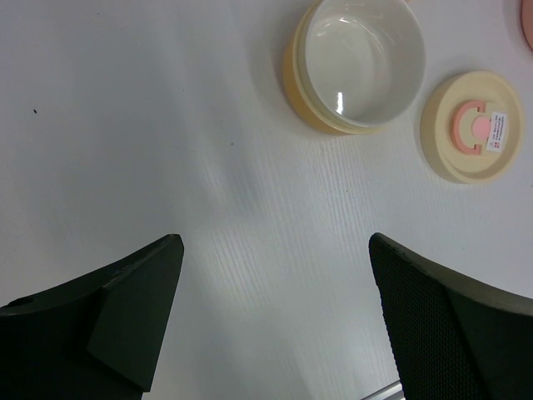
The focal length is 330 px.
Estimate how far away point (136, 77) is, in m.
0.257
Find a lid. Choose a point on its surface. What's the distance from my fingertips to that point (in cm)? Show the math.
Where the fingertips would meet: at (272, 242), depth ≈ 14.9 cm
Lid: at (472, 117), depth ≈ 32.7 cm
Forward = object depth - fingertip depth = 32.7 - 14.9 = 17.8 cm
Right of the fingertips ≈ 20.4 cm
Down from the fingertips ≈ -10.4 cm
Total distance = √(forward² + right² + down²) = √(17.8² + 20.4² + (-10.4)²) = 29.0 cm
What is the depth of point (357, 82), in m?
0.298
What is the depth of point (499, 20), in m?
0.342
